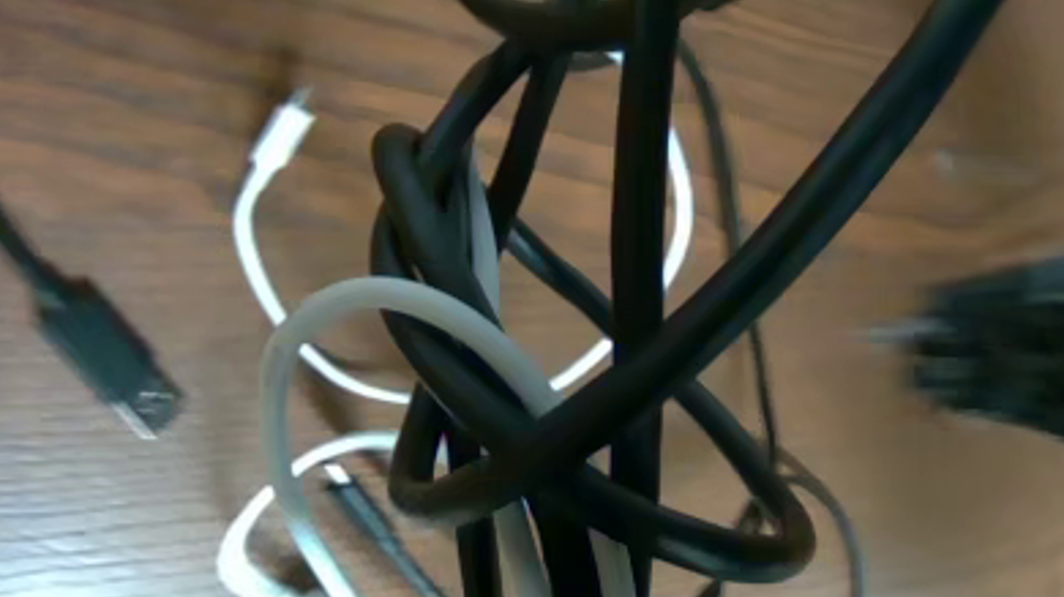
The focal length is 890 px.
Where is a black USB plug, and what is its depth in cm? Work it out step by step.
Pixel: (83, 325)
Edge pixels: (53, 292), (169, 422)
Size in the image = sqrt((169 - 53)**2 + (422 - 292)**2) = 174 px
True size ~ 4.3 cm
Depth = focal length * true size / size in the image = 890 * 4.3 / 174 = 22.0 cm
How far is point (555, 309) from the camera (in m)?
0.304
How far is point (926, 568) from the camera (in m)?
0.444
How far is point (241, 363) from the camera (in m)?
0.249
